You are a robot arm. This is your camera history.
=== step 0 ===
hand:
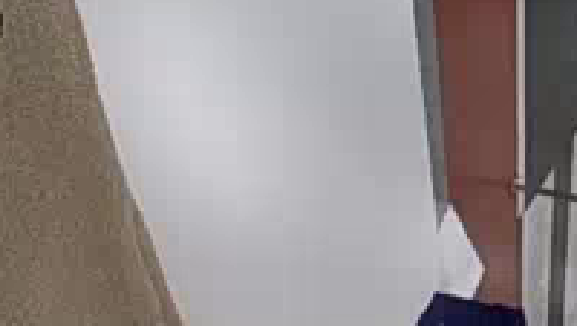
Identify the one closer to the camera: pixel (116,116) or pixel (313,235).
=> Pixel (116,116)
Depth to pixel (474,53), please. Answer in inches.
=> 117.3 in
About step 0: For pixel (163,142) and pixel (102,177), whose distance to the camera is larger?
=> Pixel (163,142)
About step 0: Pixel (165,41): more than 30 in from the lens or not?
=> No
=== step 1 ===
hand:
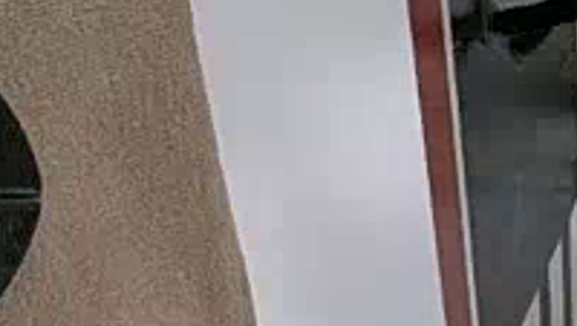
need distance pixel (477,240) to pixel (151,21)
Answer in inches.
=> 142.0 in
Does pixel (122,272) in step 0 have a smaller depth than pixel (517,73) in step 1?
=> Yes
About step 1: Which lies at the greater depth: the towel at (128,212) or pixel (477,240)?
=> Pixel (477,240)
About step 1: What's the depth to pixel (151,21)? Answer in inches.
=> 12.1 in
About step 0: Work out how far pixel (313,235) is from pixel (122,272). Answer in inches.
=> 8.6 in
